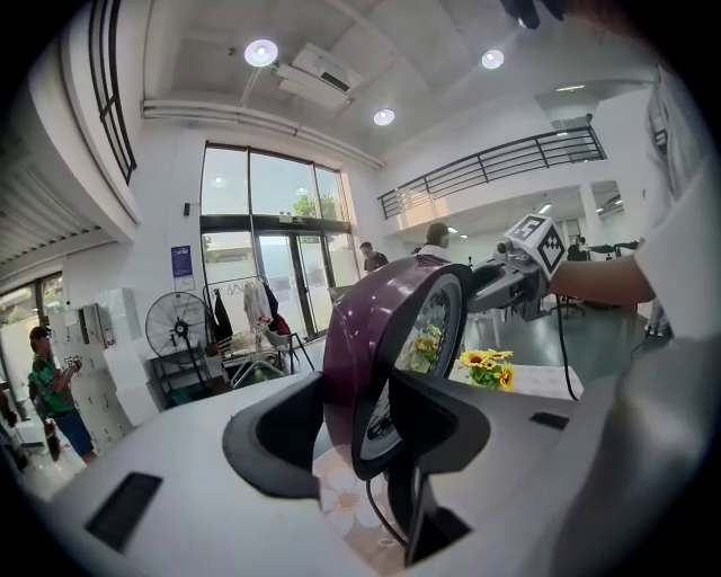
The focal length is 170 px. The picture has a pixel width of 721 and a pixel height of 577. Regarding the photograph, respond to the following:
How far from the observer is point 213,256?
235.1 centimetres

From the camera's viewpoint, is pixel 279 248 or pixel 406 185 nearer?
pixel 279 248

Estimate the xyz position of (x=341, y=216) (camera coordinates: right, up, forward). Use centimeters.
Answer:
(-38.0, 200.1, 450.4)

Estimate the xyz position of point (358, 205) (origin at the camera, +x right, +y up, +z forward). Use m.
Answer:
(0.091, 2.348, 4.508)

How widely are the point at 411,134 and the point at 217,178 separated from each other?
5071 millimetres

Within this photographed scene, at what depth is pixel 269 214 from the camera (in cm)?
309.4

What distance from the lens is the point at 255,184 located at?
2883mm

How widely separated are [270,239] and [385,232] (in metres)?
3.440

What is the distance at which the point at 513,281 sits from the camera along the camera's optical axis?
0.177 m

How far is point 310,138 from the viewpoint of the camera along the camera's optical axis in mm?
3168

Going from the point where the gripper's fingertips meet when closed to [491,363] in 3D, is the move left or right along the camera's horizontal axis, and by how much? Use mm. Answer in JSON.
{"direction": "right", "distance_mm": 408}

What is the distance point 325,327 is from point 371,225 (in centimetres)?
312.5

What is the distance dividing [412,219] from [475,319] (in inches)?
122.40

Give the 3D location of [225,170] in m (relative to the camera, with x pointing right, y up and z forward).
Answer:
(-2.547, 2.324, 2.444)

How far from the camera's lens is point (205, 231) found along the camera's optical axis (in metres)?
2.236

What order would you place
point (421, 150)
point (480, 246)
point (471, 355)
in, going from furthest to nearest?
point (480, 246)
point (421, 150)
point (471, 355)

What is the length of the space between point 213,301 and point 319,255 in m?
2.403

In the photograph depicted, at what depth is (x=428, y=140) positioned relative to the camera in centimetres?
362.0

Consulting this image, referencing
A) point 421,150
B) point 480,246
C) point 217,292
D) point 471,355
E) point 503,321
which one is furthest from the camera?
point 480,246

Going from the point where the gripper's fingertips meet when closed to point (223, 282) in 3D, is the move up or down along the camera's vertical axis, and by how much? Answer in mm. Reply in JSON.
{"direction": "up", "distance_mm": 156}

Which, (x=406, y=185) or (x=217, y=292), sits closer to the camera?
(x=217, y=292)

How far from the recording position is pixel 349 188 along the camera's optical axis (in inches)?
170.28

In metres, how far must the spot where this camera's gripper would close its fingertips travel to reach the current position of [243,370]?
2.779

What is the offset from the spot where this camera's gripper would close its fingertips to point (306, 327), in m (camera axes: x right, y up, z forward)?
(-1.050, -0.779, 3.408)

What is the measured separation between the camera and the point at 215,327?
2033 millimetres

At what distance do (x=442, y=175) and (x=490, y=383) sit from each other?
4989 millimetres
